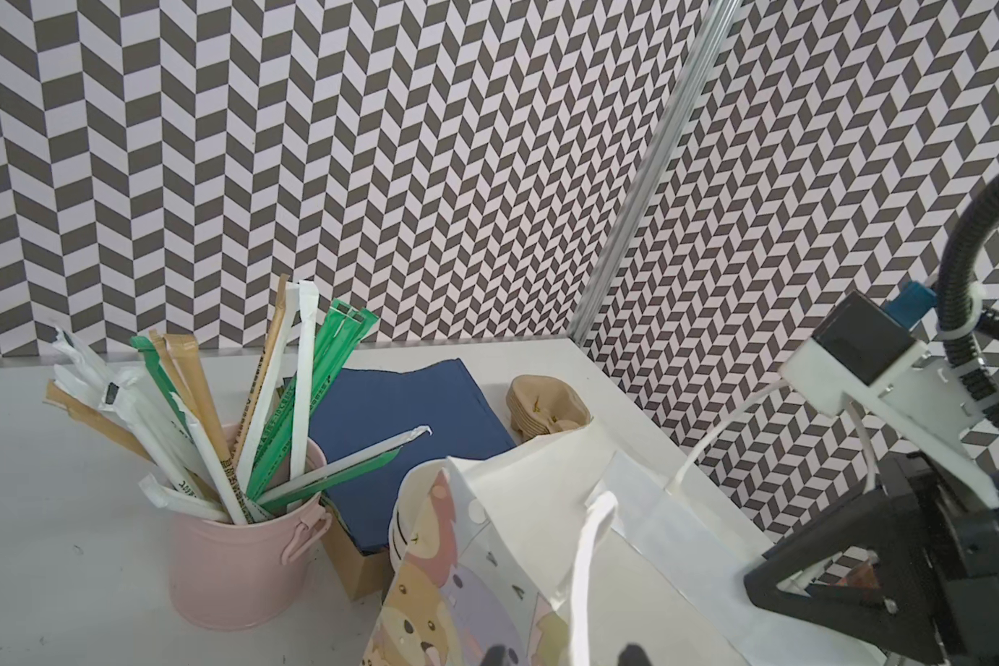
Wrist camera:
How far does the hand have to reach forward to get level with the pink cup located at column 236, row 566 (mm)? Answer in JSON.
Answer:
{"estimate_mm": 178}
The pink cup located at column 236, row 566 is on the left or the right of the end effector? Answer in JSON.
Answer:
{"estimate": "left"}
